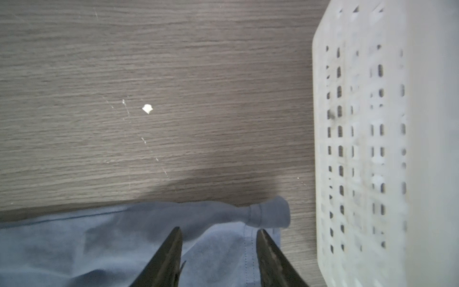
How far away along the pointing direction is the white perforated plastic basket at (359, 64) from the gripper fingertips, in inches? about 1.1 in
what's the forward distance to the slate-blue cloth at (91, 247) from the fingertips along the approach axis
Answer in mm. about 16 mm
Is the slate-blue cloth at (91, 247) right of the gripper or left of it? left
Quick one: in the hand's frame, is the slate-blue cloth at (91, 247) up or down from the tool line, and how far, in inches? down: 1.4 in
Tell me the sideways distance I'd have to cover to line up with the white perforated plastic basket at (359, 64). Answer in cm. right: 7.1 cm
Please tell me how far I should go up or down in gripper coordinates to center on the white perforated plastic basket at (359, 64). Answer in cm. up: 8.5 cm
